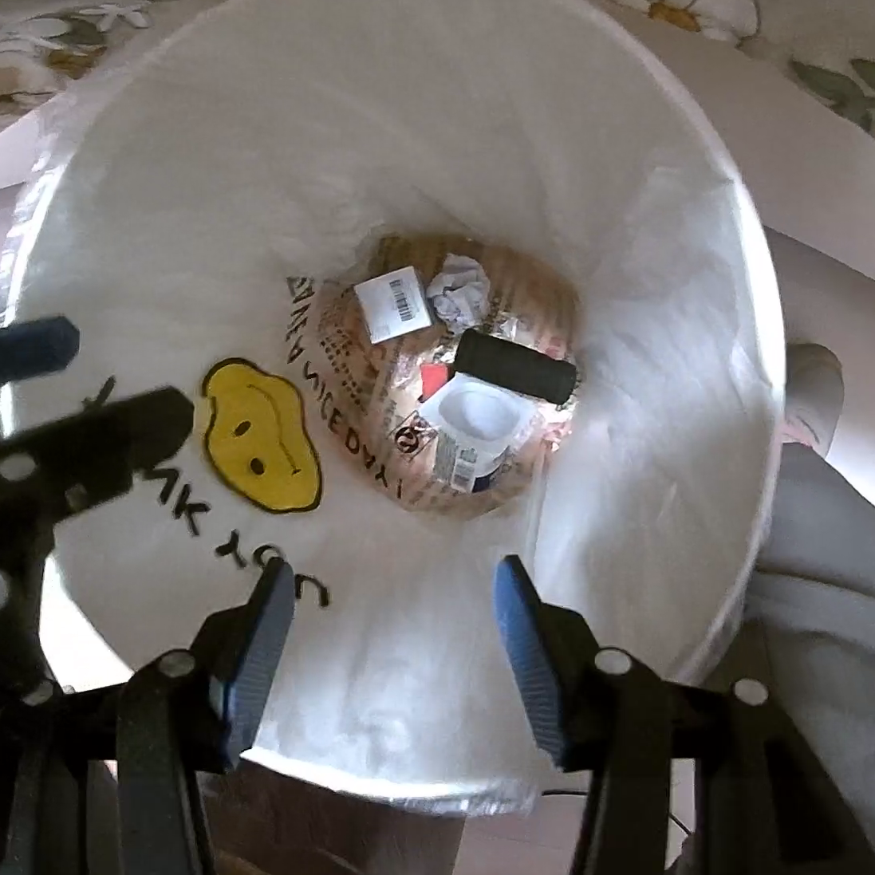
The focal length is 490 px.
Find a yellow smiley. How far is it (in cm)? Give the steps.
Pixel: (262, 435)
Edge pixels: (233, 358), (279, 513)
Size in the image = √((279 - 233)² + (513 - 358)²) = 162 px
Actual size ≈ 9.3 cm
Depth = focal length × actual size / size in the image = 490 × 9.3 / 162 = 28.1 cm
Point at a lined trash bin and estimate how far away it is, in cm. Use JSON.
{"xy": [636, 167], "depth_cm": 10.2}
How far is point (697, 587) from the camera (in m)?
0.095
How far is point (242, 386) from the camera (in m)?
0.272
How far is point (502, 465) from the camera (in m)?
0.336
